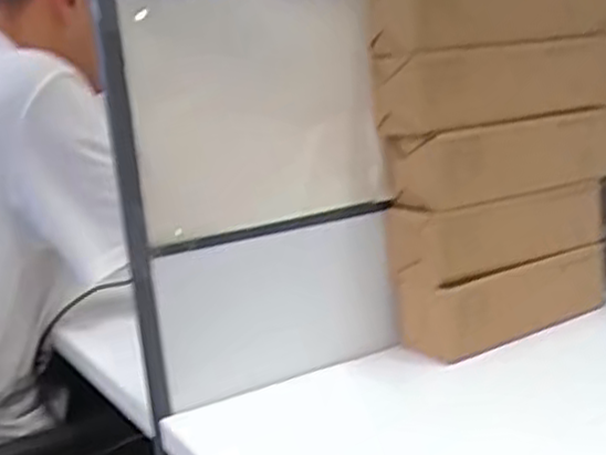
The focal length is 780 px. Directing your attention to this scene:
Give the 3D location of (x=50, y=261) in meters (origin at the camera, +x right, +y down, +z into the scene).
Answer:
(-0.313, 0.042, 0.964)

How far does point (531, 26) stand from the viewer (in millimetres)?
738

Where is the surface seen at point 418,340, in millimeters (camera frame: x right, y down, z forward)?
(103, 101, 698)

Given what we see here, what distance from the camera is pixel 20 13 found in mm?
1120

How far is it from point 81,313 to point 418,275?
1.634 ft

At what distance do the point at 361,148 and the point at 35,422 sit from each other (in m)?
0.561

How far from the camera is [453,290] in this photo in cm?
68.5

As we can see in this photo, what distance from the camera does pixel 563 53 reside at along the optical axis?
706 millimetres

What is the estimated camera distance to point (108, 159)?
942mm

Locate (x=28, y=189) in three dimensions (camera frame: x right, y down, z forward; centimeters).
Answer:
(-34.9, -4.8, 99.0)

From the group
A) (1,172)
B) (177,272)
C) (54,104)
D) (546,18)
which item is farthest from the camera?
(1,172)

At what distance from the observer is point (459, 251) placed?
0.691 meters

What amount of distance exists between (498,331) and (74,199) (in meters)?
0.562

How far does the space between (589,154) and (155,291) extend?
431mm

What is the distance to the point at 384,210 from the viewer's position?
2.379 feet

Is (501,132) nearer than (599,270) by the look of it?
Yes

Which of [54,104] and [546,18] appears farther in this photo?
[54,104]

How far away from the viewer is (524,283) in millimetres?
731

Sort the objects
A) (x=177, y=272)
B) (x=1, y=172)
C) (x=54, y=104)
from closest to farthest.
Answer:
1. (x=177, y=272)
2. (x=54, y=104)
3. (x=1, y=172)

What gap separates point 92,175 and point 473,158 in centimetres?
50.5

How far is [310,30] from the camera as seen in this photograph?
0.701 metres

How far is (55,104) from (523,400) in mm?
579
